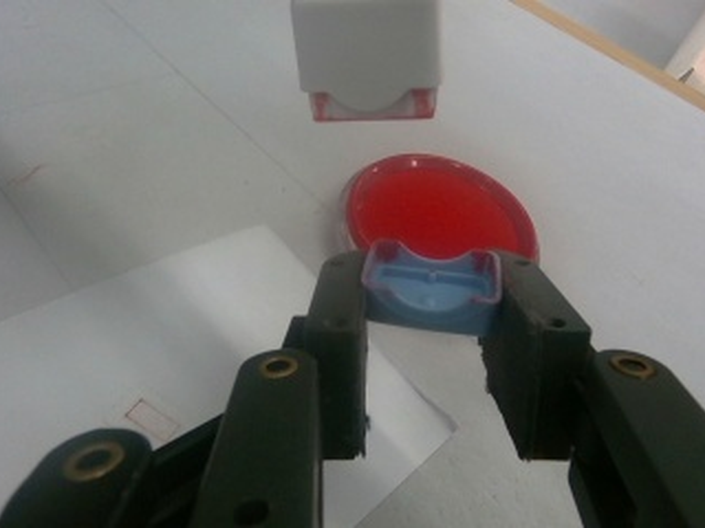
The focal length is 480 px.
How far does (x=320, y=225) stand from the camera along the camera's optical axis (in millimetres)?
188

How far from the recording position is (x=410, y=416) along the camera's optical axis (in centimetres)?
14.4

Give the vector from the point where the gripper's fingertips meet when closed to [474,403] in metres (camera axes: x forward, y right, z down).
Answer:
(0.039, 0.023, 0.038)

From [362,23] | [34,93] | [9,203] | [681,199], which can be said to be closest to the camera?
[362,23]

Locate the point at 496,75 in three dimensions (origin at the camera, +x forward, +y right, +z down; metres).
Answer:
(0.299, 0.092, -0.120)

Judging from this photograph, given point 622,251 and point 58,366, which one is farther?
point 622,251

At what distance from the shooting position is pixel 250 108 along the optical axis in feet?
0.750

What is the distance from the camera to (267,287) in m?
0.165

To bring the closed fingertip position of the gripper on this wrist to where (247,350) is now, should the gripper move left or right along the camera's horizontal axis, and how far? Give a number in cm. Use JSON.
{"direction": "left", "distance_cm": 4.8}

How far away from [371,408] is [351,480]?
0.86 inches

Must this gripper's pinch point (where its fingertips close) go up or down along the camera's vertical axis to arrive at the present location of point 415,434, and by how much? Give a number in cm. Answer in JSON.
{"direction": "down", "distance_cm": 4.4}

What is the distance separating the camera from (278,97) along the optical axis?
23.9cm

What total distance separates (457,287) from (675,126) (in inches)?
12.09

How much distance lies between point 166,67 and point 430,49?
0.657 ft

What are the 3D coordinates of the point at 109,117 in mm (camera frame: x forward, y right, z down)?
(207, -102, -62)

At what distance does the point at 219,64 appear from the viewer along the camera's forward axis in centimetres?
24.9

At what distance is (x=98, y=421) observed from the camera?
12.9 cm

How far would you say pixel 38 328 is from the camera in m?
0.143

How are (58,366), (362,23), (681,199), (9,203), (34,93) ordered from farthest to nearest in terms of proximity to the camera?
(681,199)
(34,93)
(9,203)
(58,366)
(362,23)

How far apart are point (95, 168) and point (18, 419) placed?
0.321ft

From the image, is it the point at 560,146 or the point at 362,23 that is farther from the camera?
the point at 560,146

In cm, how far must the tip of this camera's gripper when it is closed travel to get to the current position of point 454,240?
7.1

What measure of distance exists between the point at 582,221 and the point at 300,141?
137 mm

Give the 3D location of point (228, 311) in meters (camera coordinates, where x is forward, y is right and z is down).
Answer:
(0.157, -0.040, 0.015)

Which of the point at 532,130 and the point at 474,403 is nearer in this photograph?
the point at 474,403

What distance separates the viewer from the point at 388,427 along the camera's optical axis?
0.141 m

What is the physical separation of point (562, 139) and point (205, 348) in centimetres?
22.3
